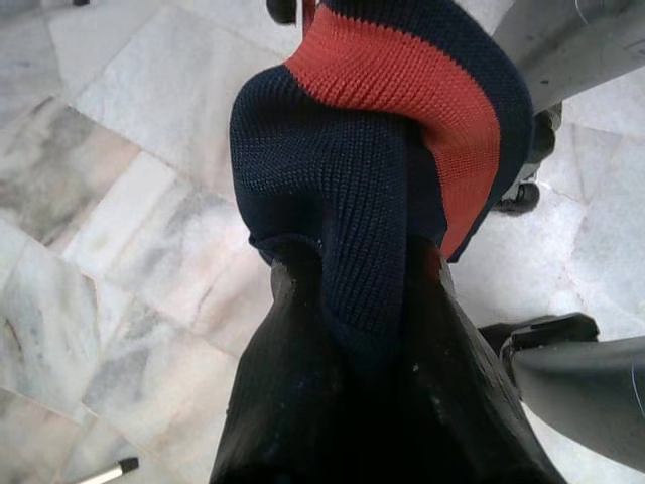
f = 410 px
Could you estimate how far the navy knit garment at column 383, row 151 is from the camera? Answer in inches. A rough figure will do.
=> 3
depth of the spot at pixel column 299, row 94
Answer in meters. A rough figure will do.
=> 0.07
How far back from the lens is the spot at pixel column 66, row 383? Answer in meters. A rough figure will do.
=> 0.86
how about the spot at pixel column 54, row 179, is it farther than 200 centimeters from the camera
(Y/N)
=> N
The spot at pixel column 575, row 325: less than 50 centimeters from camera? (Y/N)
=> Y
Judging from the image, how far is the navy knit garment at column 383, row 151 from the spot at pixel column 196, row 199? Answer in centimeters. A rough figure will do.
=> 82
